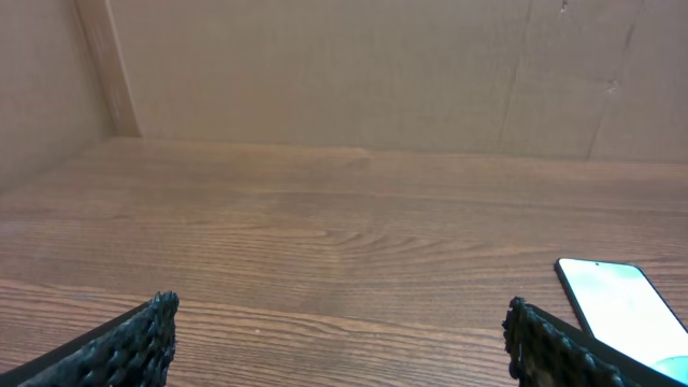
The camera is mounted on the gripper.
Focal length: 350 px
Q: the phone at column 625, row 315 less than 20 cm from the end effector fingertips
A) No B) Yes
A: A)
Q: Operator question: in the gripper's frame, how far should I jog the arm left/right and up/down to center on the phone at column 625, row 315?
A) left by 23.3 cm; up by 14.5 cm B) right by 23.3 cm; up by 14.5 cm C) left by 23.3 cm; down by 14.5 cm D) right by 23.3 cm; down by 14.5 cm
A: D)
